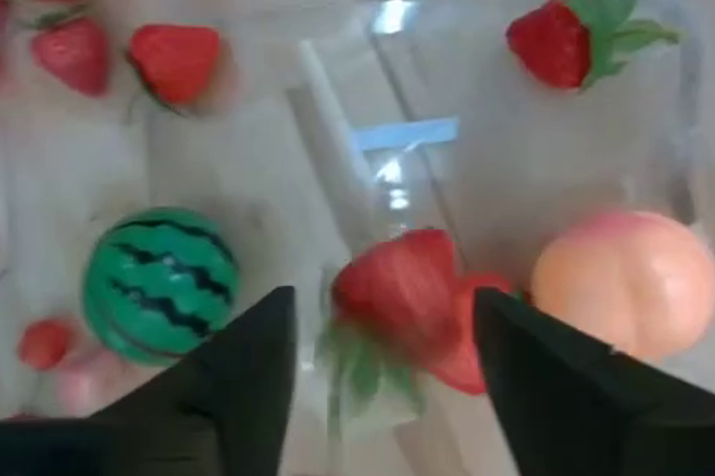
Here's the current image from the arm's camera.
(1) How much farther forward along the tool axis is the green fruit than the fingertips?
Solution: Approx. 0.067 m.
(2) Is the red toy strawberry at [574, 40] sitting left or right of the fingertips?
Solution: Right.
(3) what's the side-to-side gap from the fingers to the green fruit
Solution: Left: 0.078 m.
(4) How far should the end effector advance along its axis to be level with the red toy strawberry at [574, 40]?
Solution: Approx. 0.078 m.
